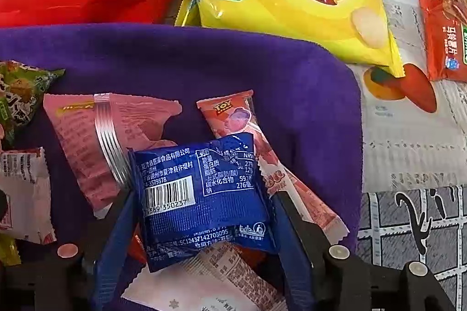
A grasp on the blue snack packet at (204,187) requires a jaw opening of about 5 cm.
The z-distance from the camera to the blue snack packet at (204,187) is 10 cm.
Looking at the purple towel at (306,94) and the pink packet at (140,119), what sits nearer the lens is the pink packet.
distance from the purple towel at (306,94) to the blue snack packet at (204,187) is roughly 10 cm
